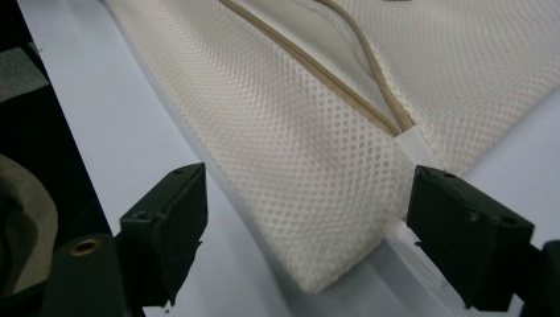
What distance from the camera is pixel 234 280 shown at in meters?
0.121

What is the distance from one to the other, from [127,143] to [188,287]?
0.296 feet

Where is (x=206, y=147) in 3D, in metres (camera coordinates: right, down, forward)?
(-0.038, -0.006, 0.152)

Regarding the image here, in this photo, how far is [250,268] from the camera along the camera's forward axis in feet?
0.404

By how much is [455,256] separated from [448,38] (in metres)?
0.172

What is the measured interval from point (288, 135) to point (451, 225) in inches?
2.97

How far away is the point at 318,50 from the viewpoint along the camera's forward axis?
0.190 meters

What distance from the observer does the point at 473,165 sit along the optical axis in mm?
151

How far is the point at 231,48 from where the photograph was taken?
0.181 metres

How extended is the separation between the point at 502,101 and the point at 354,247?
0.410ft

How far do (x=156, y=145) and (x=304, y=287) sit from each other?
4.50 inches

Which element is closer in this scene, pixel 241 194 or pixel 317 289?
pixel 317 289

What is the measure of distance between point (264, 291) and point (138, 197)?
7.9cm

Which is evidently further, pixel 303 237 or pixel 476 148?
pixel 476 148

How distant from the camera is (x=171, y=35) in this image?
0.207m

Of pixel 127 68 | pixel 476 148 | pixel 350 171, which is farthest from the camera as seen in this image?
pixel 127 68

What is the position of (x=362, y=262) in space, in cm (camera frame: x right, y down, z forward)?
(3.6, 4.5, 12.4)

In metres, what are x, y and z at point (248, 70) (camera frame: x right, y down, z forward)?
(-0.018, -0.051, 0.168)

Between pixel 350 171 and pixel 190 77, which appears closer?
pixel 350 171

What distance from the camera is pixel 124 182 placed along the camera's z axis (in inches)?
5.92

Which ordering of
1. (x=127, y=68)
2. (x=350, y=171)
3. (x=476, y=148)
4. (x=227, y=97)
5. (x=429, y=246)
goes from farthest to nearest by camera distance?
(x=127, y=68), (x=227, y=97), (x=476, y=148), (x=350, y=171), (x=429, y=246)

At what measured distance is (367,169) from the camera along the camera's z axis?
107 millimetres

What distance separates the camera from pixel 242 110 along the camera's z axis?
161 millimetres
